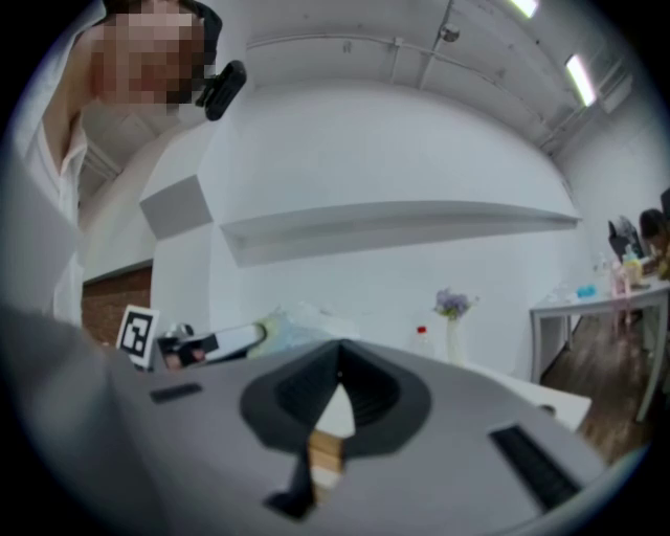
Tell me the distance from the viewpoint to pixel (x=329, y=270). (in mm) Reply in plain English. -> The depth of pixel (x=329, y=270) is 698 mm.
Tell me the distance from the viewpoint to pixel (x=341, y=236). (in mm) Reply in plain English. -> The depth of pixel (x=341, y=236) is 738 mm.
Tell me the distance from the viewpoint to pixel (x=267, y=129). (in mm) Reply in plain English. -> The depth of pixel (x=267, y=129) is 701 mm.
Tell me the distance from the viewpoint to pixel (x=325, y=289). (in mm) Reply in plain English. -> The depth of pixel (x=325, y=289) is 678 mm.
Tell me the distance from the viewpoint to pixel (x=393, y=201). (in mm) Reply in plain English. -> The depth of pixel (x=393, y=201) is 617 mm.
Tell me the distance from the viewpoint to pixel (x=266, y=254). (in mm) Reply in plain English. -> The depth of pixel (x=266, y=254) is 703 mm.
